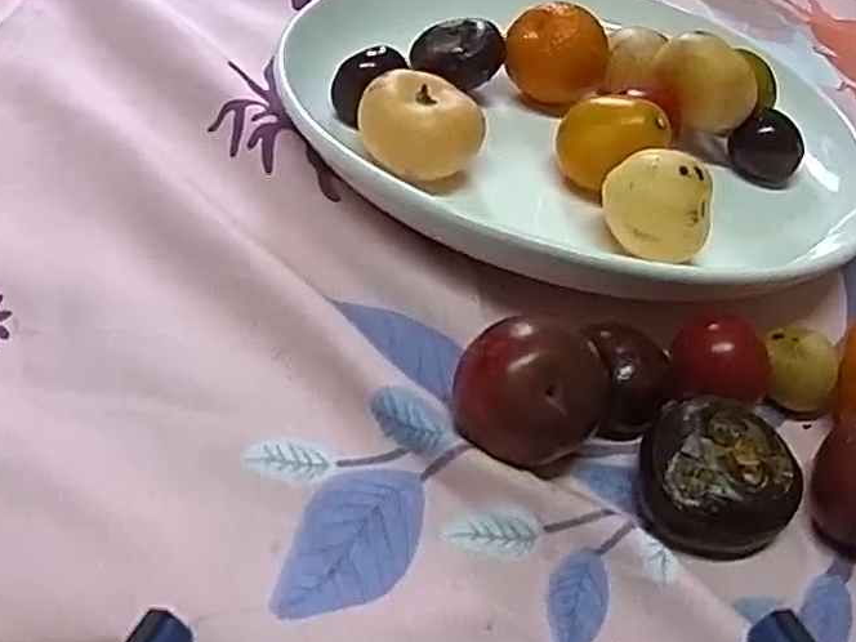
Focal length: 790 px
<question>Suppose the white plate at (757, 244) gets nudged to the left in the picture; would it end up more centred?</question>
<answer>Yes.</answer>
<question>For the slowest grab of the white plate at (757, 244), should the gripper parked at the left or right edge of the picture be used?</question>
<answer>Left.</answer>
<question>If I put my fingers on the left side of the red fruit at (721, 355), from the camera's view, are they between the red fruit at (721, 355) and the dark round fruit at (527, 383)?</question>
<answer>Yes.</answer>
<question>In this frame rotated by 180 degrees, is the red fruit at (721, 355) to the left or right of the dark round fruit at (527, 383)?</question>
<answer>Left.</answer>
